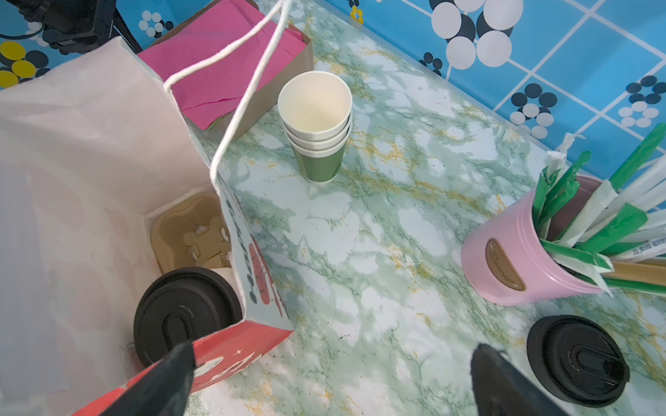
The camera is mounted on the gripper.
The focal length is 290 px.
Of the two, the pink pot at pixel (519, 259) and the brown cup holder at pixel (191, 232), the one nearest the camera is the pink pot.
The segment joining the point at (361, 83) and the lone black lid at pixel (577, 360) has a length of 48.0 cm.
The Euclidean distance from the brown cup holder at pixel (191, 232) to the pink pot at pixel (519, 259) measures 40.6 cm.
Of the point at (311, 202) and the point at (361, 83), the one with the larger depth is the point at (361, 83).
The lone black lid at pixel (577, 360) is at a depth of 33.6 cm.
